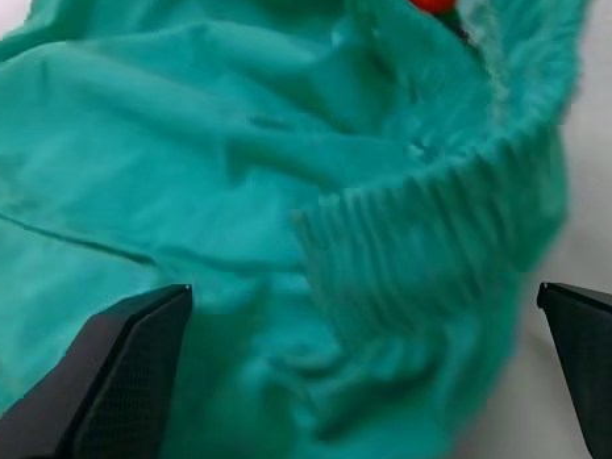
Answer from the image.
(1) Measure pixel (280,347) to pixel (590,424), straight line. Answer in centimetres. Number only.
Solution: 5.5
(2) closest to cam between pixel (280,347) and pixel (419,203)?
Solution: pixel (419,203)
(3) In this picture, how far from the camera is pixel (590,424) (centimetres)? Number only.
Solution: 8.0
(4) Pixel (229,66) or pixel (382,370): which one is farther away from the camera?
Solution: pixel (229,66)
(5) What is the distance between the camera and pixel (249,66) (centimetres)? Number only.
Solution: 16.1
(6) Q: distance between pixel (229,66) and pixel (382,370) (centimetres)? Number only.
Solution: 11.3
